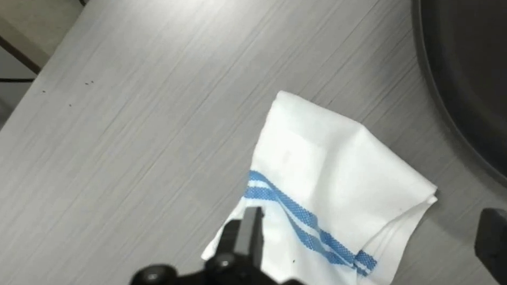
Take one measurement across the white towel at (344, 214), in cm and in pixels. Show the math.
Actual size ≈ 14.8 cm
Edge pixels: (249, 171), (406, 242)
Apparent size = √((406 - 249)² + (242 - 171)²) = 172 px
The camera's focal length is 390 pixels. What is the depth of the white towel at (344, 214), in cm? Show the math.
Distance = focal length × actual size / apparent size = 390 × 14.8 / 172 = 33.6 cm
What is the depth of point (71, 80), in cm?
30.8
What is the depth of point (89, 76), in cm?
30.7
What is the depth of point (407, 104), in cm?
31.2
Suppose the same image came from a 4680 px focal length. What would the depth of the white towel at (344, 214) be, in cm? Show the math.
Distance = focal length × actual size / apparent size = 4680 × 14.8 / 172 = 402.7 cm
